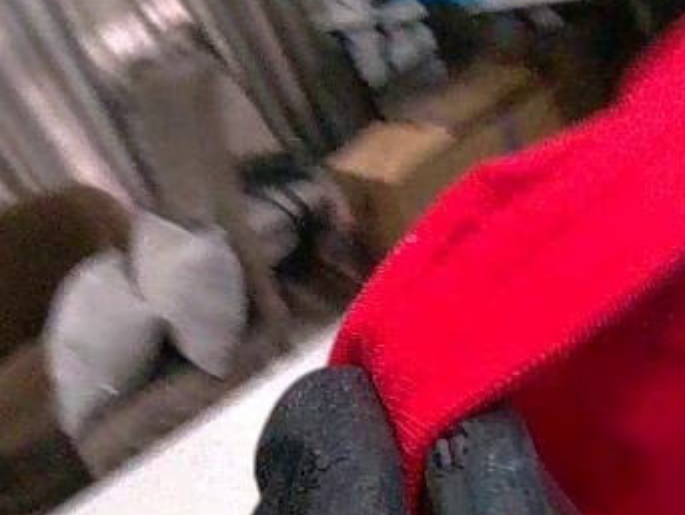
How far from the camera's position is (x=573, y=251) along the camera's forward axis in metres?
0.09

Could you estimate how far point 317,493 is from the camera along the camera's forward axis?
68mm

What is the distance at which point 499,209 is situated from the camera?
0.333 ft

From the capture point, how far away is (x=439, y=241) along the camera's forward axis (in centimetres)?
9.9

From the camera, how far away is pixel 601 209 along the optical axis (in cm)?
9.5

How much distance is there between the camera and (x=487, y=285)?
8.8 cm

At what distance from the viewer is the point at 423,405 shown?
7.7cm

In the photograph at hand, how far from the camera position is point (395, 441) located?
0.08 m

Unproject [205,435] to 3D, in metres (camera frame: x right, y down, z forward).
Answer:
(-0.111, 0.147, 0.659)

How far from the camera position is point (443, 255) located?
0.315ft
